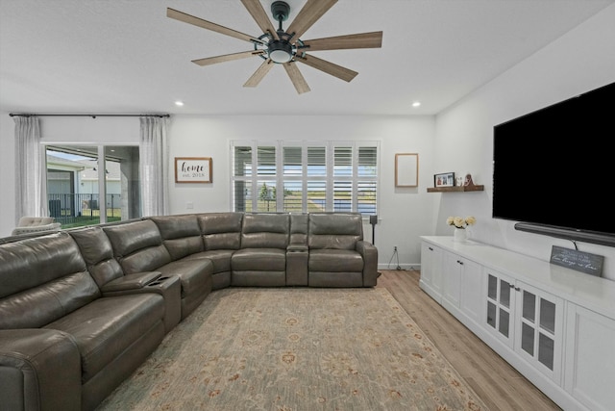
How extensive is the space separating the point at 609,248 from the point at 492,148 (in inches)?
65.2

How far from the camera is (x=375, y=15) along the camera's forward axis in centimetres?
205

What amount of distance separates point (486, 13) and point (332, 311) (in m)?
3.11

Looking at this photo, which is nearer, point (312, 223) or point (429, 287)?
point (429, 287)

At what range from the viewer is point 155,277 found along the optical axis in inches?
95.0

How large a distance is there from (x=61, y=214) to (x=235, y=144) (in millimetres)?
3532

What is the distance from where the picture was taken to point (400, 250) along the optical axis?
4.69 metres

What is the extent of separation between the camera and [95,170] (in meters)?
4.71

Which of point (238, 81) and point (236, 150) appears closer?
point (238, 81)

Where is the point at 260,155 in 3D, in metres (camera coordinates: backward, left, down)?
(-4.73, 0.88, -0.94)

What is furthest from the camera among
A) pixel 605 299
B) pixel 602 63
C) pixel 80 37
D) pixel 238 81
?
pixel 238 81

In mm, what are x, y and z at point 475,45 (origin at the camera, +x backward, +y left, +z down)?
(-2430, -1618, -1539)

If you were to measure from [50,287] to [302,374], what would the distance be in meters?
1.98

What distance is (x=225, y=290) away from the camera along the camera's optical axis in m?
3.58

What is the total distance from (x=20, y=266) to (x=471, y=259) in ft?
12.2

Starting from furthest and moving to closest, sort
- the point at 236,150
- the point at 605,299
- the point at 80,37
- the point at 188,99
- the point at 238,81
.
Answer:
1. the point at 236,150
2. the point at 188,99
3. the point at 238,81
4. the point at 80,37
5. the point at 605,299

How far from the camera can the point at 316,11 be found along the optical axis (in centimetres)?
152

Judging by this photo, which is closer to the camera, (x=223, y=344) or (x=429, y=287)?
(x=223, y=344)

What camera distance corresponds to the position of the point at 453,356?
2.14 metres

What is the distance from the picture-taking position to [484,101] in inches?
128

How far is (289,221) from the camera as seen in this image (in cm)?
432

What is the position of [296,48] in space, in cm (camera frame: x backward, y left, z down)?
(-189, 8, -118)

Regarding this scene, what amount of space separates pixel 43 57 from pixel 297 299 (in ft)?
12.9
